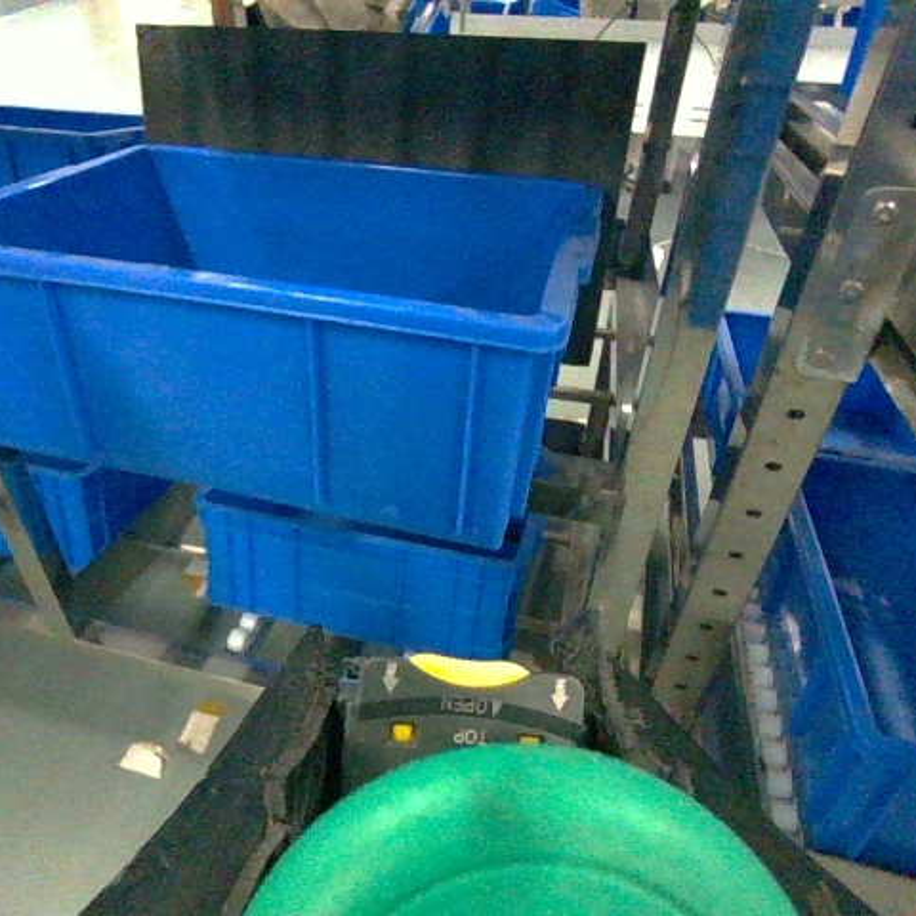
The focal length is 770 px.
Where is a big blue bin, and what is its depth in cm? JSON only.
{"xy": [371, 582], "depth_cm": 90.0}
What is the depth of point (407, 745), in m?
0.085
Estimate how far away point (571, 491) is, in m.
0.585
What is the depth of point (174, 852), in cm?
6.3
